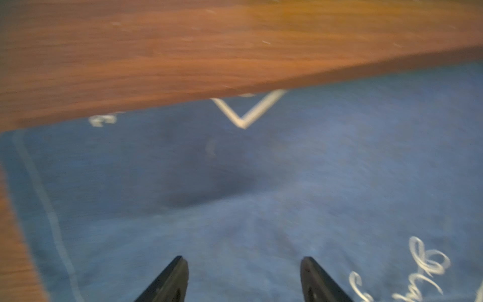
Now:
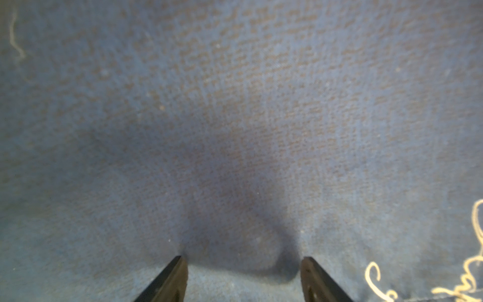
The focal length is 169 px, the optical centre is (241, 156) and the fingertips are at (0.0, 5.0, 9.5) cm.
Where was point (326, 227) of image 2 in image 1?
[326, 246]
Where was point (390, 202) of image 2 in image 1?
[363, 234]
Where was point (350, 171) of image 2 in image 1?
[340, 213]
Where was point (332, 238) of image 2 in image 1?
[330, 254]
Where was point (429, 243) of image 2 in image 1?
[388, 263]
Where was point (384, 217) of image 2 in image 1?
[360, 243]
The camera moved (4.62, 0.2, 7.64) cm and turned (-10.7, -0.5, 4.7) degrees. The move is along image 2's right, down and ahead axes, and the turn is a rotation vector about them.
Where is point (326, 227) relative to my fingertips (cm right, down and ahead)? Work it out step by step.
Match in image 1: (326, 246)
Lens distortion: small, but non-square pixels can throw off triangulation
Depth by eye ≈ 9.6 cm
Right of the camera ≈ 4.8 cm
Down from the camera ≈ 3.7 cm
From the fingertips = (right, down, depth) − fingertips = (4.8, 3.7, 9.6) − (0.0, 5.0, 9.5) = (4.8, -1.3, 0.1) cm
Would closing now pinch that exact spot? maybe
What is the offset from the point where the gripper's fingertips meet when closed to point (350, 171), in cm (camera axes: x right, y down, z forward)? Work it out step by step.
Match in image 1: (340, 213)
Lens distortion: small
Without the rotation = (340, 213) rotated by (10.7, 0.5, -4.7) degrees = (341, 172)
Shift in x = 341 − 350 = -9 px, too small to triangulate
Depth by eye ≈ 8.4 cm
Right of the camera = (x − centre x) × depth / focal length = (350 − 241) × 8.4 / 169 = 5.4 cm
Down from the camera = (y − centre y) × depth / focal length = (171 − 156) × 8.4 / 169 = 0.7 cm
From the fingertips = (right, down, depth) − fingertips = (5.4, 0.7, 8.4) − (0.0, 5.0, 9.5) = (5.4, -4.3, -1.1) cm
Would closing now pinch that exact spot? no
